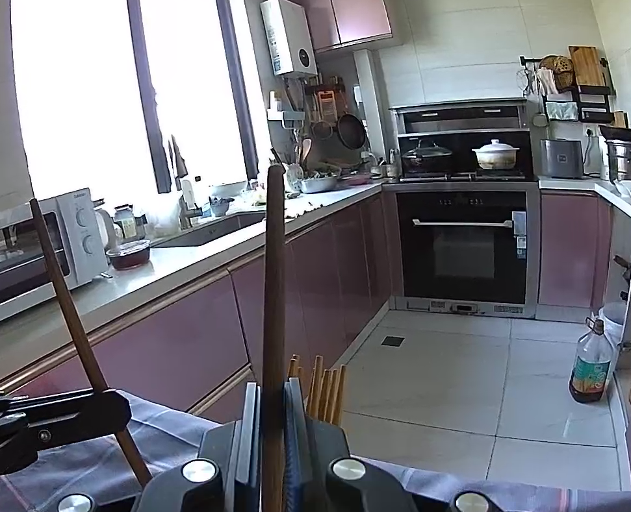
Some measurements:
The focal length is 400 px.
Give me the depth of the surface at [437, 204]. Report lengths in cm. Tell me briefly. About 217 cm.
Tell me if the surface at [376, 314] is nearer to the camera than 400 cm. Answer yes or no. yes
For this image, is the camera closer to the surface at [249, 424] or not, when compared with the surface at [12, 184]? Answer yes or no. yes
